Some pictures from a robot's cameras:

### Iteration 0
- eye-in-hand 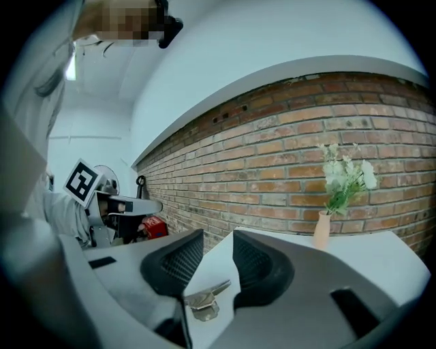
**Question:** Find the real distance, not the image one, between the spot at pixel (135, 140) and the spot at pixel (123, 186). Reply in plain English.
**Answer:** Going straight from the spot at pixel (135, 140) to the spot at pixel (123, 186) covers 107.7 cm.

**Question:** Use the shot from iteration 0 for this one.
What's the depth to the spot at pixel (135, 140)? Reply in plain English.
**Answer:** The distance from the camera to the spot at pixel (135, 140) is 142.5 cm.

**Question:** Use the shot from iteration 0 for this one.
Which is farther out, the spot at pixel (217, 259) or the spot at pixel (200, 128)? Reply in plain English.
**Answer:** Between the spot at pixel (217, 259) and the spot at pixel (200, 128), the object deeper in the scene is the spot at pixel (200, 128).


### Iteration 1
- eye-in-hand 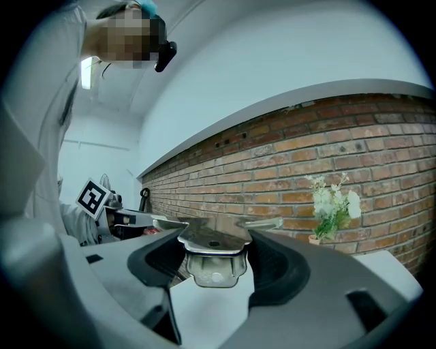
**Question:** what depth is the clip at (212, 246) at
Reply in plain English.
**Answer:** The distance from the camera to the clip at (212, 246) is 6.5 cm.

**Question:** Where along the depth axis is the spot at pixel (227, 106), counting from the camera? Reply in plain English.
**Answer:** The camera sees the spot at pixel (227, 106) at a depth of 44.9 cm.

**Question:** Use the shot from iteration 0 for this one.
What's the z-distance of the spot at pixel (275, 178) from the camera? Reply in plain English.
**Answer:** The distance from the camera to the spot at pixel (275, 178) is 40.5 cm.

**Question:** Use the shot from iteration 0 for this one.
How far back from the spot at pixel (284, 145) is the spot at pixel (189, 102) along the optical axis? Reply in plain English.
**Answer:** The distance from the camera to the spot at pixel (189, 102) exceeds that to the spot at pixel (284, 145) by 13.0 cm.

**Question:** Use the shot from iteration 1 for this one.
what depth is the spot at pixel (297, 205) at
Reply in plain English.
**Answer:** The z-distance from the camera to the spot at pixel (297, 205) is 35.6 cm.

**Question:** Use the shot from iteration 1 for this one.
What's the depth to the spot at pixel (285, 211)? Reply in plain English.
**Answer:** The distance from the camera to the spot at pixel (285, 211) comes out to 38.7 cm.

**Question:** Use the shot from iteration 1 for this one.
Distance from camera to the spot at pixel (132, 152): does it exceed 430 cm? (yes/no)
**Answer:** no

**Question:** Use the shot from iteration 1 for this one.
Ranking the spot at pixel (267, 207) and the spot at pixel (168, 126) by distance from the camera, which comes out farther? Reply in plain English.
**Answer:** In terms of distance to the camera, between the spot at pixel (267, 207) and the spot at pixel (168, 126) the larger belongs to the spot at pixel (168, 126).

